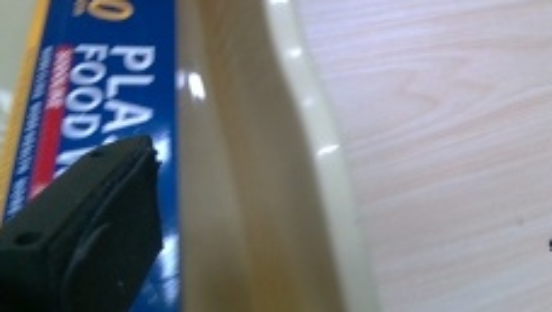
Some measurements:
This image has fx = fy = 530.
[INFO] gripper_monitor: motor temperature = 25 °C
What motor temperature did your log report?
The log reported a motor temperature of 25 °C.
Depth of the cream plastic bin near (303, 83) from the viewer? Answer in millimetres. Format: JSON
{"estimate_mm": 152}
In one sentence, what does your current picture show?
It shows a blue printed package inside a cream, shiny-rimmed container on a light wood-grain surface, with part of a black gripper at the lower left.
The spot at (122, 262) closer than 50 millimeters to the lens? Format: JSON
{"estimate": false}
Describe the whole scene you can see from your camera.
A mostly blue printed box with white lettering, including the word 'FOOD', sits inside a cream container with a shiny rim. A pale wood-grain surface fills the right side of the view. A black gripper finger reaches in at the lower left, in front of the printed box.
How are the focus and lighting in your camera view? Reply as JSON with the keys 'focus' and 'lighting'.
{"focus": "soft and somewhat blurry", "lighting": "bright, with glossy highlights"}
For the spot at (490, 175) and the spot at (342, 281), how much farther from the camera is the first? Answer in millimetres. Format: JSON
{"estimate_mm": 183}
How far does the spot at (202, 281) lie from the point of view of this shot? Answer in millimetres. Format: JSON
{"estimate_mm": 291}
